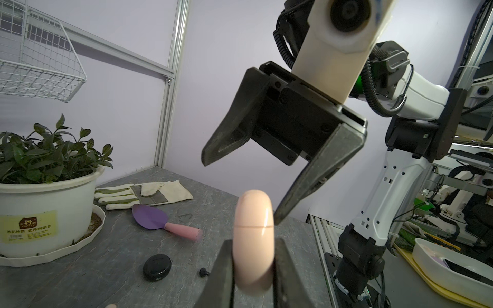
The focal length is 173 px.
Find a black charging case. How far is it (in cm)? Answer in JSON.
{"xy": [157, 266], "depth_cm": 33.1}
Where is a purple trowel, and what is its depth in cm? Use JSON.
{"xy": [149, 217], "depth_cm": 45.9}
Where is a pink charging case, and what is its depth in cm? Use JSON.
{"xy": [253, 238], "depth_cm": 7.7}
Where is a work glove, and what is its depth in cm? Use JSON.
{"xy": [144, 194], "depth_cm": 54.1}
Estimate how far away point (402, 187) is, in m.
0.362
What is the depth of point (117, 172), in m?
0.630
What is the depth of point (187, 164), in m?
0.823
